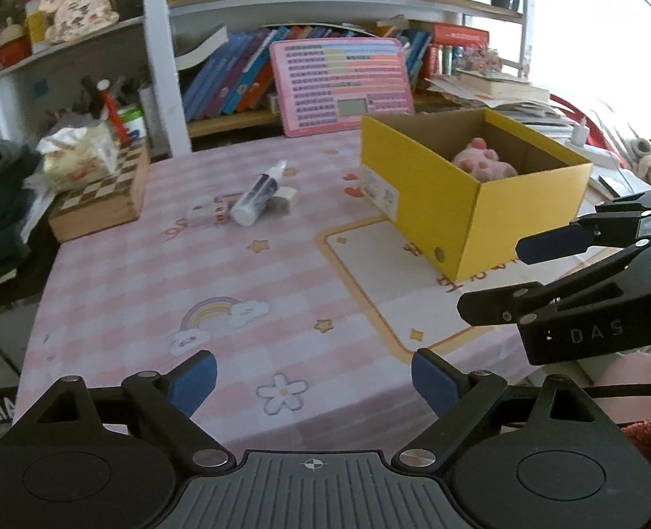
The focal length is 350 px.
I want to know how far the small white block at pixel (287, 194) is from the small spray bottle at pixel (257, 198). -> 0.042 meters.
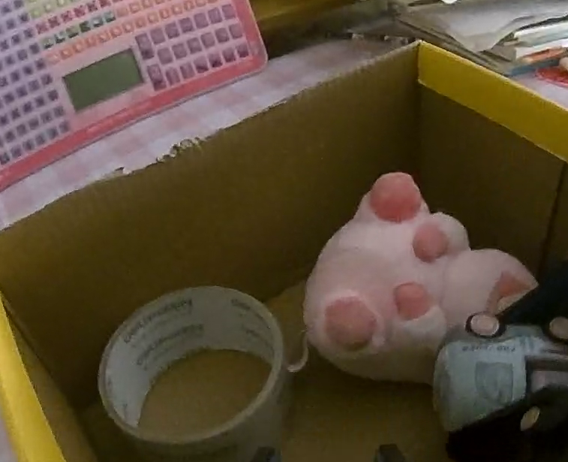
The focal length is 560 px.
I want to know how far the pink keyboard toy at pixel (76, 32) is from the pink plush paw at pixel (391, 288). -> 0.393 meters.
